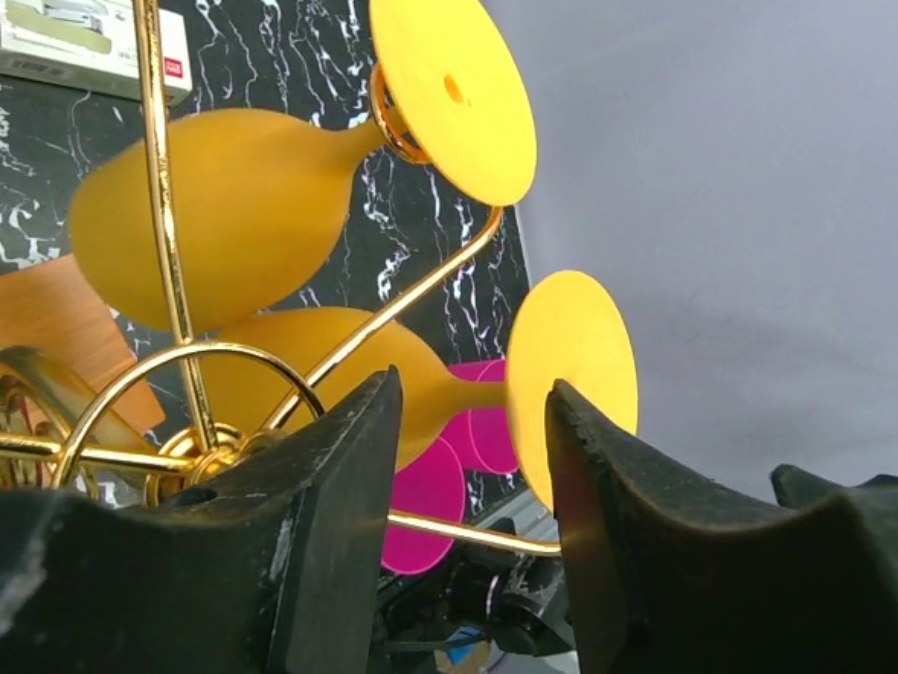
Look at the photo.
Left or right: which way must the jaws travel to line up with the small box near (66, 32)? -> That's left.
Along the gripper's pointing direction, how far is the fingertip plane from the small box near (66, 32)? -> Around 10.7 in to go.
